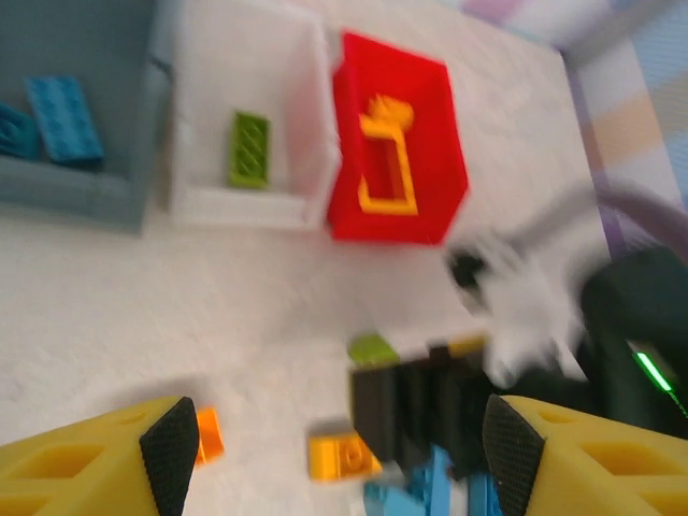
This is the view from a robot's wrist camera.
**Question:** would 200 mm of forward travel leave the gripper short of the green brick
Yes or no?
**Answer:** yes

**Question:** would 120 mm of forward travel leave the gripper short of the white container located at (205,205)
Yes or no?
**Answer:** yes

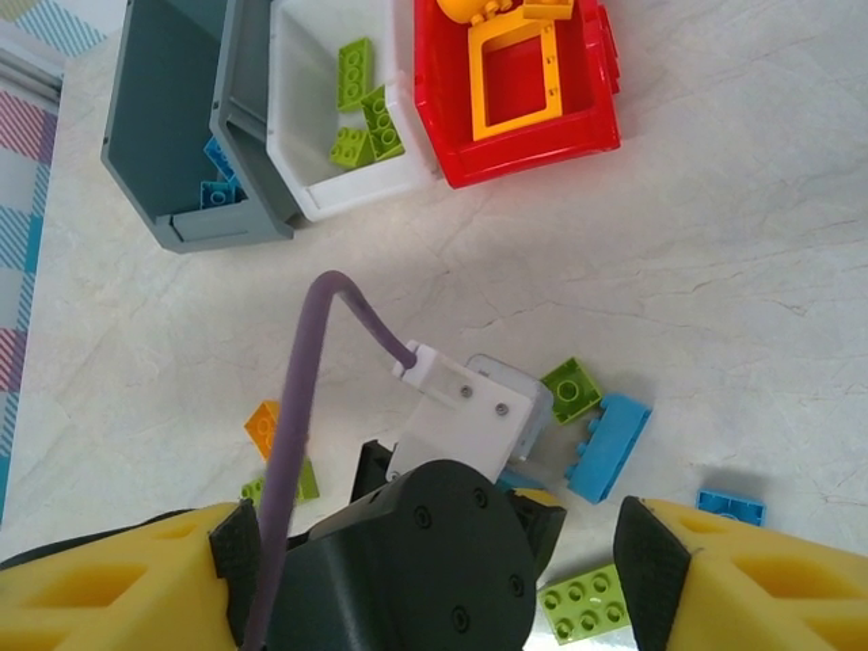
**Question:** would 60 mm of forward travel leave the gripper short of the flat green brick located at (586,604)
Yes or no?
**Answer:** yes

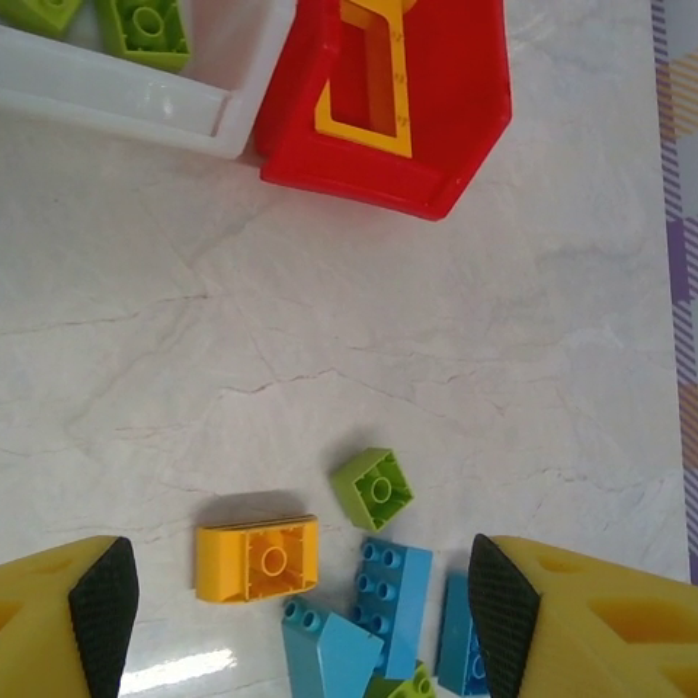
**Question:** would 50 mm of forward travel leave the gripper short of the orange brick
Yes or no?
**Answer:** yes

